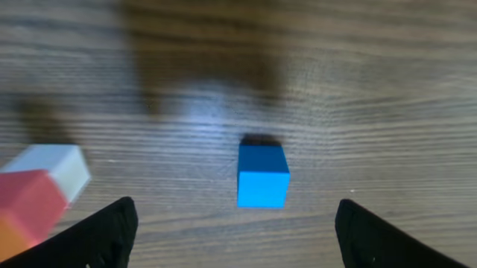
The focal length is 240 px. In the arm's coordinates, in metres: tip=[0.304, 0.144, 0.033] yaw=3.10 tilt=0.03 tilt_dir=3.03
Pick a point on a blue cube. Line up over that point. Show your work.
Blue cube: pixel (262, 175)
Where the gripper would land: (237, 166)
Gap right in the image ~ 0.013 m
Gap up in the image ~ -0.002 m
Image right, in the arm's axes = (cos(yaw), sin(yaw)) = (cos(3.10), sin(3.10)) = (-0.999, 0.042)
Image up, in the arm's axes = (-sin(yaw), cos(yaw)) = (-0.042, -0.999)
Move = gap right * image right + gap up * image up = 0.013 * (-0.999, 0.042) + (-0.002) * (-0.042, -0.999) = (-0.013, 0.003) m
New position = tip + move = (0.304, 0.144) + (-0.013, 0.003) = (0.291, 0.147) m
Distance to move = sqrt((-0.013)**2 + 0.003**2) = 0.013 m
Lined up to begin with (within 0.02 m)? 0.013 < 0.02, so yes
